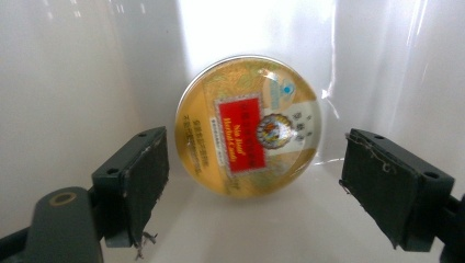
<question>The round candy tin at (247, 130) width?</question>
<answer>About 0.069 metres.</answer>
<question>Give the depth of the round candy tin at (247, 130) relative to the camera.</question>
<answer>I'd say 0.114 metres.</answer>
